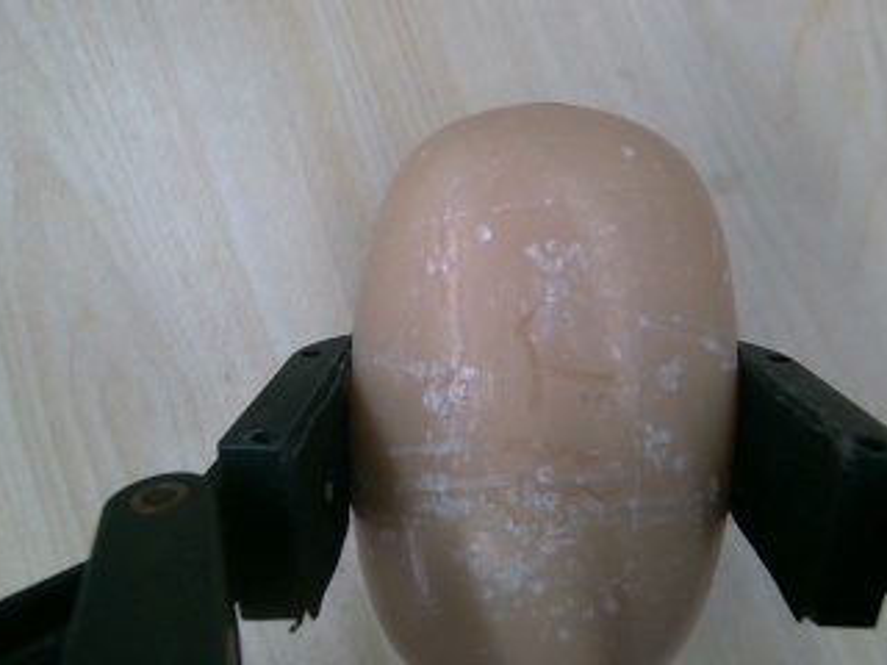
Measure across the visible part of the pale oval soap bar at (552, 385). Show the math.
Physical size ≈ 4.9 cm
Endpoints: (353, 385), (735, 385)
Apparent size = 735 - 353 = 382 px
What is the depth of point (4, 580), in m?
0.131
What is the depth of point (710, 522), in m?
0.077
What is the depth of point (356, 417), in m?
0.079
